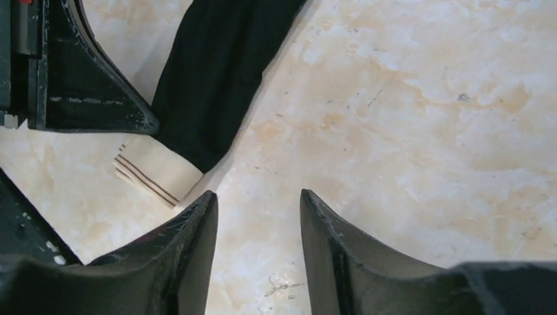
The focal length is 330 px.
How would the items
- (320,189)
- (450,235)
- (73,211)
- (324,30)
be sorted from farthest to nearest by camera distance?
(73,211), (324,30), (320,189), (450,235)

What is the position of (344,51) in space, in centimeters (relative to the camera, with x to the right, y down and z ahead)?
(4.9, -7.8, 24.3)

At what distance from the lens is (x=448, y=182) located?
206 millimetres

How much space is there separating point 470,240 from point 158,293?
19.0cm

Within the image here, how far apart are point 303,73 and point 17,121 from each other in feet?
0.63

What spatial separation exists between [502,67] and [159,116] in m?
0.24

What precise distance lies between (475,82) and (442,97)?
21 millimetres

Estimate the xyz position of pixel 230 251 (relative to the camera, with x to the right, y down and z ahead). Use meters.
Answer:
(-0.035, 0.067, 0.236)

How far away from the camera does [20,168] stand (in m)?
0.31

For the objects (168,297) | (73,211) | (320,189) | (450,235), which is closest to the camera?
(168,297)

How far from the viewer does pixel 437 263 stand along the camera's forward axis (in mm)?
199

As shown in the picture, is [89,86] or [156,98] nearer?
[89,86]

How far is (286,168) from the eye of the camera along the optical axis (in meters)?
0.24

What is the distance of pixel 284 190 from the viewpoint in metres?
0.23

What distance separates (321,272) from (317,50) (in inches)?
7.48

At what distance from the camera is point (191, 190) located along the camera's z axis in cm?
25.3

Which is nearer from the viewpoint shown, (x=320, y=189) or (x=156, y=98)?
(x=320, y=189)

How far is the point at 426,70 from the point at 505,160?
0.246 ft

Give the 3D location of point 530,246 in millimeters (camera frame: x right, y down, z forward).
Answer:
(141, 50, 188)

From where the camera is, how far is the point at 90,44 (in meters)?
0.21

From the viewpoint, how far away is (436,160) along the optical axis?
0.691 feet

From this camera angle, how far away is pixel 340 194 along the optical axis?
0.22 m

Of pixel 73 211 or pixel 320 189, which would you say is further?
pixel 73 211
